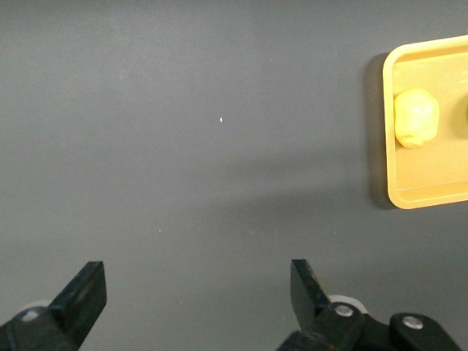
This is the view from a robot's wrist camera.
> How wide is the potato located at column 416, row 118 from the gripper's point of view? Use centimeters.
6.4 centimeters or so.
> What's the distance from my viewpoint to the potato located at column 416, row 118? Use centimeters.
Close to 48.0 centimeters.
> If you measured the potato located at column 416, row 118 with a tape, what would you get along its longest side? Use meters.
around 0.090 meters
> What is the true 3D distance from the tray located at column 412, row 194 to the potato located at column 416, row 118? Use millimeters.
Close to 137 millimeters.
